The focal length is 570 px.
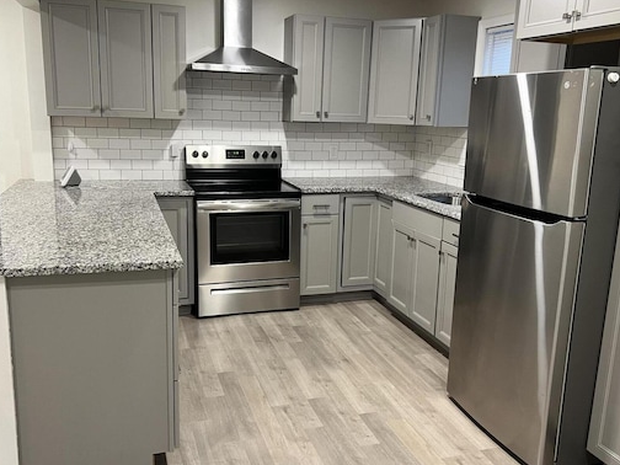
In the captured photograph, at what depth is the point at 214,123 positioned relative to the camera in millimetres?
4506

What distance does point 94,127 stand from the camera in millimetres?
4241

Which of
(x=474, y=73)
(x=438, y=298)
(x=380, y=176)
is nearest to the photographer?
(x=438, y=298)

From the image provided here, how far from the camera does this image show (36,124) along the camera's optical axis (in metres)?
4.02

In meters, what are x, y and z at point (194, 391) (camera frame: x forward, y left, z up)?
(3.03, 0.62, -0.86)

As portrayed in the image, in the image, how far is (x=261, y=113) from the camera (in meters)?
4.62

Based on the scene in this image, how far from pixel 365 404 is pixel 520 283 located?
1.07 m

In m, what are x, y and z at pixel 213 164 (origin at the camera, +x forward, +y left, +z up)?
(4.50, 0.77, 0.55)

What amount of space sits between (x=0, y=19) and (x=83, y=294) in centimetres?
290

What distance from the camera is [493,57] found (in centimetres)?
409

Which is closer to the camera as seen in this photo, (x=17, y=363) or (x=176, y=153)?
(x=17, y=363)

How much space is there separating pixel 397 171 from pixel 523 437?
3004 mm

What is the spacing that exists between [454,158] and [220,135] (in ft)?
6.13

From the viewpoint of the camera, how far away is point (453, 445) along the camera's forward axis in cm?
265

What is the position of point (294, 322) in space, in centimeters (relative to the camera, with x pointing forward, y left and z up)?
(413, 11, -66)

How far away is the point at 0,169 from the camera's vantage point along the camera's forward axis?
4178 mm

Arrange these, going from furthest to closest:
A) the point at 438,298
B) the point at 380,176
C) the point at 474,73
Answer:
the point at 380,176 → the point at 474,73 → the point at 438,298

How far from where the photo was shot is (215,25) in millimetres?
4353

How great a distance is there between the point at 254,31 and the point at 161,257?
2.90 metres

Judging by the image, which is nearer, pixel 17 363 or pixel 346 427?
pixel 17 363

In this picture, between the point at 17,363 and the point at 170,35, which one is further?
the point at 170,35

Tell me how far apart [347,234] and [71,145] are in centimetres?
219

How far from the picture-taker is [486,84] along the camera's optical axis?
8.60 feet
